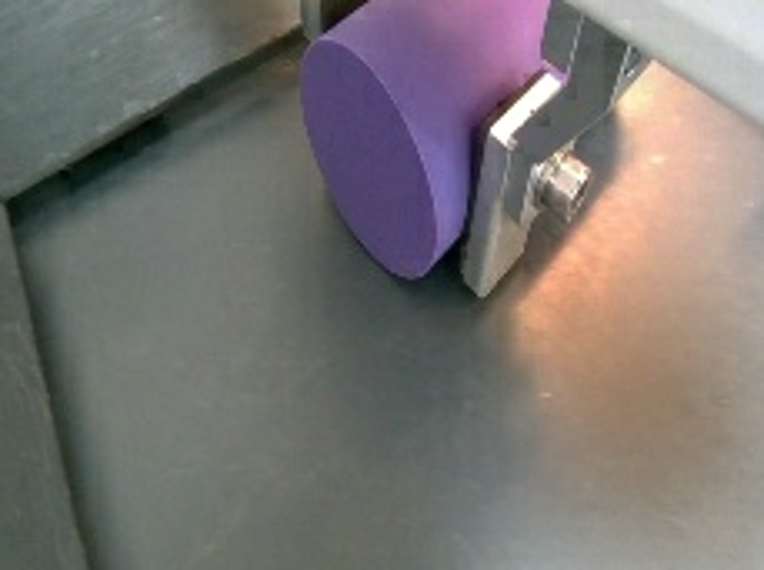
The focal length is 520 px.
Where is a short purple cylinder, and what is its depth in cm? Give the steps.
Pixel: (395, 98)
Opposite edges: (312, 50), (475, 127)
Span in pixels = sqrt((475 - 312)^2 + (127 - 50)^2) = 180 px
Actual span: about 4.1 cm
Distance from the camera = focal length * actual span / span in pixels = 520 * 4.1 / 180 = 11.8 cm
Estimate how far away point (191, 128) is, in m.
0.18
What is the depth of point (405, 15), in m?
0.12
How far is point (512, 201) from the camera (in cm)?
11.4
